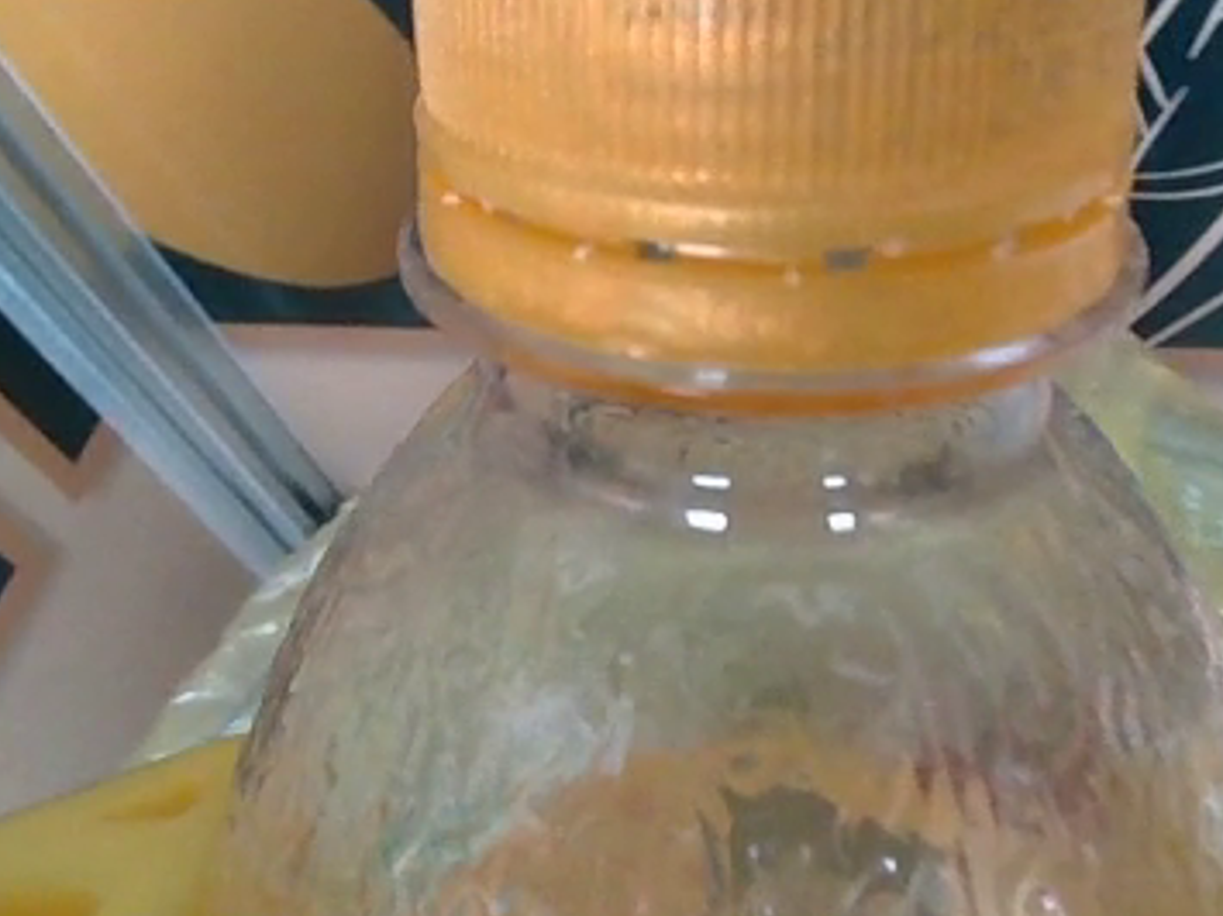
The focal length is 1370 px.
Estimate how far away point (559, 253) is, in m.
0.069
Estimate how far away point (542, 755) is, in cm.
6.6
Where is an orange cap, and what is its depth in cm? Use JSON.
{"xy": [776, 74], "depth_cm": 6.3}
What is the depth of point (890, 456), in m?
0.070
